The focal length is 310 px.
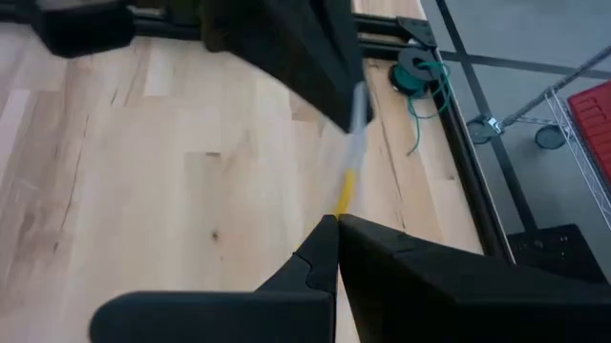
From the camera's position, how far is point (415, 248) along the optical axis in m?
0.067

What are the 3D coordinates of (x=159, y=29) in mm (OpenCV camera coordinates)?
(-193, -189, 403)

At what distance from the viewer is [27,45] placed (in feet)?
1.185

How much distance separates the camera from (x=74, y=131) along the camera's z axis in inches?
13.02

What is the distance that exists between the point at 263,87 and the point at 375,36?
0.731 feet

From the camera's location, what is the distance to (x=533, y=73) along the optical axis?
6.079 ft

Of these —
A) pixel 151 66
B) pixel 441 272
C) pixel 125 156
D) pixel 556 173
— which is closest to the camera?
pixel 441 272

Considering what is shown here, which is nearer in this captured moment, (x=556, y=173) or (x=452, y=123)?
(x=452, y=123)

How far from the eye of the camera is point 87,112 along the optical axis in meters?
0.343

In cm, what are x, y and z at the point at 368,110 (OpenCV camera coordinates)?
(2.5, -2.6, 12.5)

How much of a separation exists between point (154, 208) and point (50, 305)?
114 mm

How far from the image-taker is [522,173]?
1464 millimetres

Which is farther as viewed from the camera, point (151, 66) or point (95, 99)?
point (151, 66)

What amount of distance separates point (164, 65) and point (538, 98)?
1324mm

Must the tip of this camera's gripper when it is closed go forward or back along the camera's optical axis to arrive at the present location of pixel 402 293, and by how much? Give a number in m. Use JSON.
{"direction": "back", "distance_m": 0.051}

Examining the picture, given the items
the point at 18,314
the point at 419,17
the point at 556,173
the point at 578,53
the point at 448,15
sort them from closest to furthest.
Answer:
1. the point at 18,314
2. the point at 419,17
3. the point at 556,173
4. the point at 448,15
5. the point at 578,53

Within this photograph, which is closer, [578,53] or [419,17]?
[419,17]

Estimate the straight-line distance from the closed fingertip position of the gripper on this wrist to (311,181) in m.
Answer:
0.262

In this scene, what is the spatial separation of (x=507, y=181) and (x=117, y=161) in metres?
1.575

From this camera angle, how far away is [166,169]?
1.103 feet

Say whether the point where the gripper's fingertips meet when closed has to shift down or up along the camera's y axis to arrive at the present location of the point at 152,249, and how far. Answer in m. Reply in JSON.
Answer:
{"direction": "down", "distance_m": 0.056}

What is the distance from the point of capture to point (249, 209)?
1.112ft

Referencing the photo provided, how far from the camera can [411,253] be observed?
0.207 ft

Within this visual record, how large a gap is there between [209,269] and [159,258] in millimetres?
48

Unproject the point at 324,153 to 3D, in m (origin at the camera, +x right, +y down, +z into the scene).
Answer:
(0.021, -0.024, 0.391)

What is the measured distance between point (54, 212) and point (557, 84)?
145.8 centimetres

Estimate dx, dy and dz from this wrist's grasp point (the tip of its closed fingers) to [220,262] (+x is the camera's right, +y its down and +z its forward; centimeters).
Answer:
(-9.8, 7.1, 19.9)
